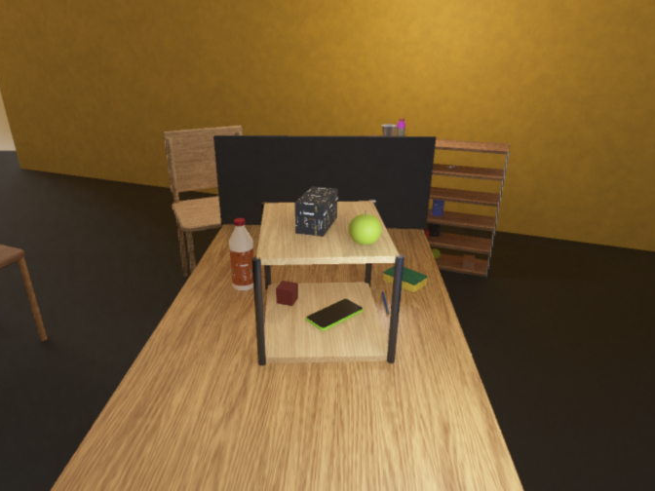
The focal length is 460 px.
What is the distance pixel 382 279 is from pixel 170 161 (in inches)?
59.84

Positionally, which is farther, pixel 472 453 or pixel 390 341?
pixel 390 341

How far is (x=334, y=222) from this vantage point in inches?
44.11

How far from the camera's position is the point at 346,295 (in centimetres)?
129.6

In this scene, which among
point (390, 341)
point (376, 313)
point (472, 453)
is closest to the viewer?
point (472, 453)

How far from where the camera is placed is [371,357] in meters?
1.058

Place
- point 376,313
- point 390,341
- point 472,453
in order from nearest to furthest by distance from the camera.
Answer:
point 472,453 → point 390,341 → point 376,313

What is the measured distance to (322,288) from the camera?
1.328 m

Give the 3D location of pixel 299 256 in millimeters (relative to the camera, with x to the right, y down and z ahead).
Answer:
(-57, 23, 946)

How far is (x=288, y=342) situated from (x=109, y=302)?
171.6cm

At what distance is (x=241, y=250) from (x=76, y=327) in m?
1.408

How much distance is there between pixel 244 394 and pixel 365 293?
48.4cm

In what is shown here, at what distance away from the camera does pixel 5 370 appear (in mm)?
1901

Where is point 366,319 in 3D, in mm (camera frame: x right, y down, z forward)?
(97, 188, 1192)

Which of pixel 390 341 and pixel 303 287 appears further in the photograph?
pixel 303 287

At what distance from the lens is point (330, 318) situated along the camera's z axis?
117.7cm

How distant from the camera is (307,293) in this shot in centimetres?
130.2

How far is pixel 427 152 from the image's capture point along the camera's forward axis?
5.463ft

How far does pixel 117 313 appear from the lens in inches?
91.70

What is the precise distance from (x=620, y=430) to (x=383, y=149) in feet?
4.286

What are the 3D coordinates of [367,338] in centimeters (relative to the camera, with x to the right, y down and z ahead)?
(9.6, 22.2, 111.6)

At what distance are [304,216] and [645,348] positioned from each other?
1934 mm
